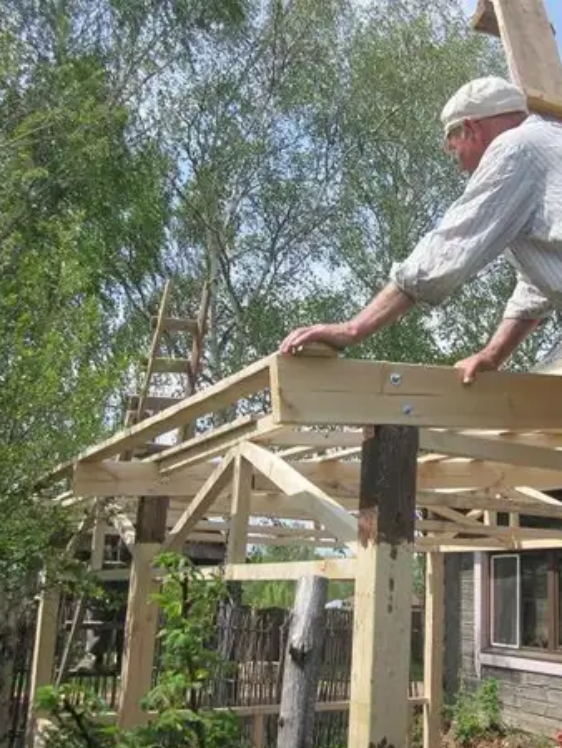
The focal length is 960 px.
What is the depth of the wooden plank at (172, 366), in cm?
629.5
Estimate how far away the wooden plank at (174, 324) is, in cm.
695.3
